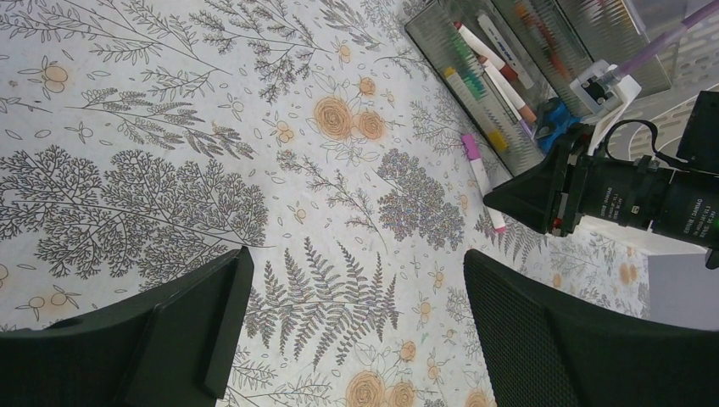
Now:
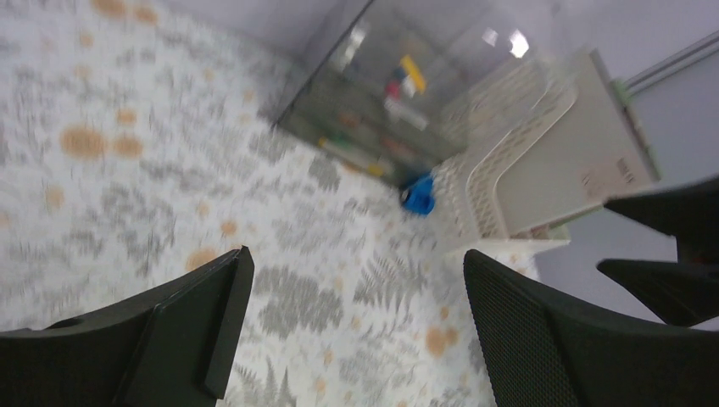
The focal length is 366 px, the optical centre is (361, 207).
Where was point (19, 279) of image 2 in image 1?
[134, 41]
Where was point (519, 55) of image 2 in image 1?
out of view
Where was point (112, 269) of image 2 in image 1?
[236, 76]
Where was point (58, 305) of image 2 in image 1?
[170, 92]
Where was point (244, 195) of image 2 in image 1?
[389, 58]
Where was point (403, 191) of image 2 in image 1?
[543, 126]
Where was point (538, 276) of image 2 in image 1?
[648, 283]
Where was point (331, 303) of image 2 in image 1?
[453, 221]
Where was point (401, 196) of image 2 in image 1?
[539, 132]
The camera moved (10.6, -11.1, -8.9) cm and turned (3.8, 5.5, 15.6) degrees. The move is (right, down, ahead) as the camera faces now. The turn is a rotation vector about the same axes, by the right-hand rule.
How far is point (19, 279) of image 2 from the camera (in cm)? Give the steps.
Same point in image 1: (134, 41)
Lens distortion: small
Without the rotation = (134, 41) rotated by (-3.8, -5.5, -15.6) degrees = (52, 133)
Shift in y = 133 − 279 = -146 px
Pixels from centre = 133 − 207 = -74 px
Depth = (focal length × move down − pixels from centre × move ahead) ÷ shift = (366 × (-11.1) − (-74) × (-8.9)) ÷ (-146) = (-4062.6 − 658.6) ÷ (-146) = -4721.2 ÷ (-146) = 32.3 cm
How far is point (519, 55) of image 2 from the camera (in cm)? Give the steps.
Same point in image 1: out of view, so can't triangulate
Depth by eye ≈ 55.6 cm
